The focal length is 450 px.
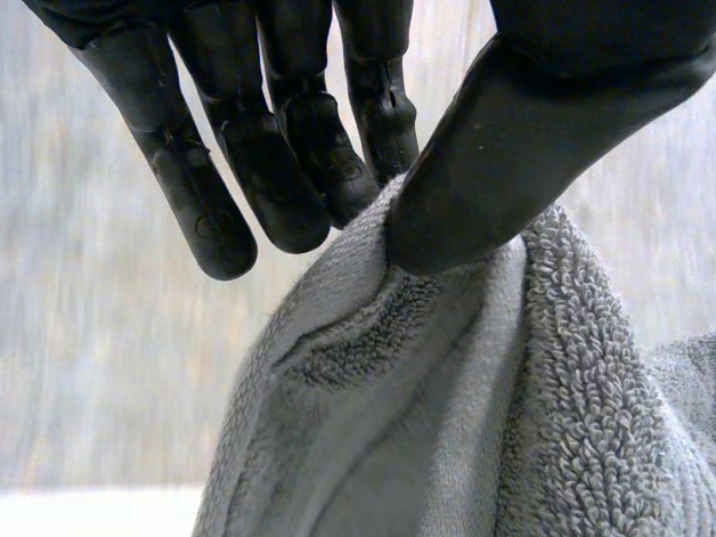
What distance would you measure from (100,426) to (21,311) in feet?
0.507

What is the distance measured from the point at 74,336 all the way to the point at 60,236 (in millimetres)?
113

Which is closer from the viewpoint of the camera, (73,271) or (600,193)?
(73,271)

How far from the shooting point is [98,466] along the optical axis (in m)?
0.506

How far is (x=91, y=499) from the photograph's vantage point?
1.636 ft

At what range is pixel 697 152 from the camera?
2.301 ft

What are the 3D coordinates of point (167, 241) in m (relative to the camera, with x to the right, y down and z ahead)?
(-0.221, -0.032, 0.517)

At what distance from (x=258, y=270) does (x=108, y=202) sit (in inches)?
7.17

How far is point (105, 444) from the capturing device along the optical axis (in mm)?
507

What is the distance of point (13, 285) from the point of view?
1.576 feet

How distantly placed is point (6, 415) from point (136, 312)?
17.1 centimetres

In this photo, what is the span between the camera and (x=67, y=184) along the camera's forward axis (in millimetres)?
490

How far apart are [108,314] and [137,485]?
7.99 inches

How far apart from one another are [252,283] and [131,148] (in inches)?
8.04

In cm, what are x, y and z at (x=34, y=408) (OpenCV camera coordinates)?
(-35.7, 15.5, 48.9)

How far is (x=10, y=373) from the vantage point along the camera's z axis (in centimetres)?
48.2

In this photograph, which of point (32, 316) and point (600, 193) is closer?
point (32, 316)

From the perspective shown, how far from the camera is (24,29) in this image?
47.4 centimetres

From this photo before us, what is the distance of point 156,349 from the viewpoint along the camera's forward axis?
51.8cm

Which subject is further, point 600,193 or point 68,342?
point 600,193

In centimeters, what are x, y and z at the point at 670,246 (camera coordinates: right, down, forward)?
(49.0, -3.4, 69.4)
